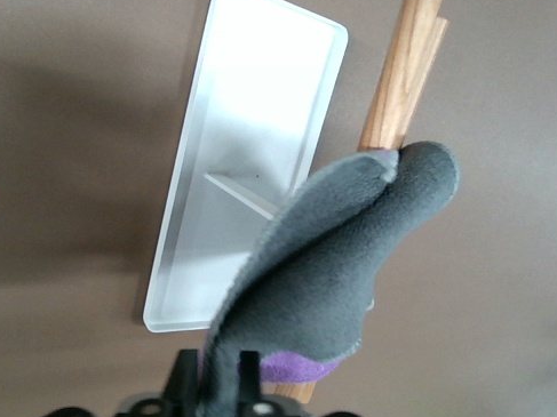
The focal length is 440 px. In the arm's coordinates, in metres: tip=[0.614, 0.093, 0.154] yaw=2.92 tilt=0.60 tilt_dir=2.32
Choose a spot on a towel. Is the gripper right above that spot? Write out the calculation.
Towel: at (347, 254)
Where the gripper would land: (112, 239)
Error right in the picture ≈ 0.053 m
Error up in the picture ≈ 0.045 m, ignoring height (the point only appears below the landing spot because of the viewpoint)
Picture right, in the arm's axes = (cos(yaw), sin(yaw)) = (cos(2.92), sin(2.92)) = (-0.976, 0.220)
Picture up, in the arm's axes = (-sin(yaw), cos(yaw)) = (-0.220, -0.976)
Move = error right * picture right + error up * picture up = 0.053 * (-0.976, 0.220) + 0.045 * (-0.220, -0.976) = (-0.062, -0.032) m
Target = tip + move = (0.614, 0.093) + (-0.062, -0.032) = (0.552, 0.061) m
Length of the move = sqrt((-0.062)^2 + (-0.032)^2) = 0.070 m
Lined up (within 0.02 m)? 0.070 >= 0.02, so no
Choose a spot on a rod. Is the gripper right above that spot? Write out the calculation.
Rod: at (403, 62)
Where the gripper would land: (112, 239)
Error right in the picture ≈ 0.104 m
Error up in the picture ≈ 0.110 m
Picture right, in the arm's axes = (cos(yaw), sin(yaw)) = (cos(2.92), sin(2.92)) = (-0.976, 0.220)
Picture up, in the arm's axes = (-sin(yaw), cos(yaw)) = (-0.220, -0.976)
Move = error right * picture right + error up * picture up = 0.104 * (-0.976, 0.220) + 0.110 * (-0.220, -0.976) = (-0.126, -0.084) m
Target = tip + move = (0.614, 0.093) + (-0.126, -0.084) = (0.488, 0.009) m
Length of the move = sqrt((-0.126)^2 + (-0.084)^2) = 0.151 m
Lined up (within 0.02 m)? 0.151 >= 0.02, so no
